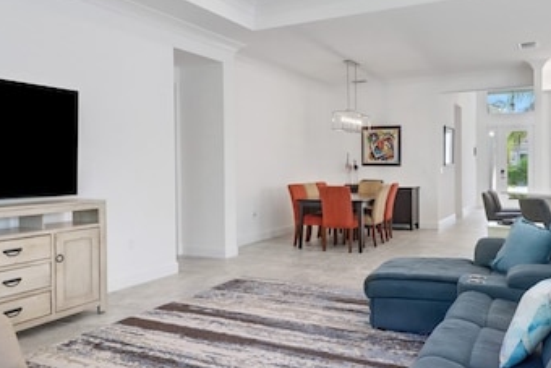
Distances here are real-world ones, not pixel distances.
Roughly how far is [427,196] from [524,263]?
6.19m

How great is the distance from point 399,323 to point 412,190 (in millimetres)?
5850

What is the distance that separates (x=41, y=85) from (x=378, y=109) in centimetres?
669

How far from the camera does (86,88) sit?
4.66 metres

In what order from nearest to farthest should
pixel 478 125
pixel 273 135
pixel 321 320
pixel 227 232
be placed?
pixel 321 320, pixel 227 232, pixel 273 135, pixel 478 125

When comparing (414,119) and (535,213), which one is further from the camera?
(414,119)

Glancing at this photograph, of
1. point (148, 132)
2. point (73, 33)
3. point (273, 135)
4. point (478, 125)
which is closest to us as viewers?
point (73, 33)

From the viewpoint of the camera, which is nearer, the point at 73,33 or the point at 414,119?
the point at 73,33

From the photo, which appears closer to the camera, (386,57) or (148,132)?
(148,132)

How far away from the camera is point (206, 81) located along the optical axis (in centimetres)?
660

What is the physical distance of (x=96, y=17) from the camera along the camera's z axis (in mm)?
4733

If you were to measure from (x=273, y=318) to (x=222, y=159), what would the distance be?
303 cm

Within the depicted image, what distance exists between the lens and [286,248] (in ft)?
23.6

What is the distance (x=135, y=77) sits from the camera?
519 cm

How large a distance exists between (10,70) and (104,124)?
98cm

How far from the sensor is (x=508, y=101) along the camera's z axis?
1351 cm

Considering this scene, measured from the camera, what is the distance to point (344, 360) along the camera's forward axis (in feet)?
9.85

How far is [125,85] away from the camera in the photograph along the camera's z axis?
507cm

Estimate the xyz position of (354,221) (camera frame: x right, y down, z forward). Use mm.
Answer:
(1089, 516, 6774)

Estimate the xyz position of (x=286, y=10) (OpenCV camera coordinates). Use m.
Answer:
(0.13, -1.93, 5.61)

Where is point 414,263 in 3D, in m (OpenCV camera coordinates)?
(1.06, 0.61, 3.73)

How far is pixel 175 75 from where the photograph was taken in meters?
6.84

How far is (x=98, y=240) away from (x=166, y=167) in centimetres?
164
